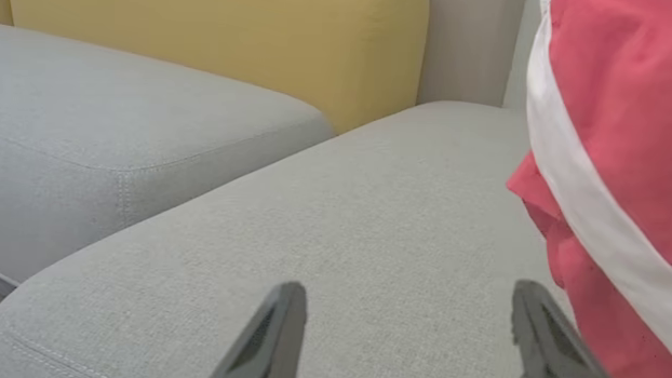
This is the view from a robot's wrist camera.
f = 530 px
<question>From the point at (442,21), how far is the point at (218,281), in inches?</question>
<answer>It comes to 38.7 inches.</answer>
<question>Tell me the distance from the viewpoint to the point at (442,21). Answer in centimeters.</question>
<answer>Somewhere near 125.2 centimeters.</answer>
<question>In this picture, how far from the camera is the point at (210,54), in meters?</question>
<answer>1.293 meters or so.</answer>
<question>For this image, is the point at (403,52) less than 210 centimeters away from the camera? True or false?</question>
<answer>true</answer>
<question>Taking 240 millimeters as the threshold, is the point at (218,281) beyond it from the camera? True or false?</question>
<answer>true</answer>
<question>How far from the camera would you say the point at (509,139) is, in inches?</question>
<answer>Looks like 38.3 inches.</answer>
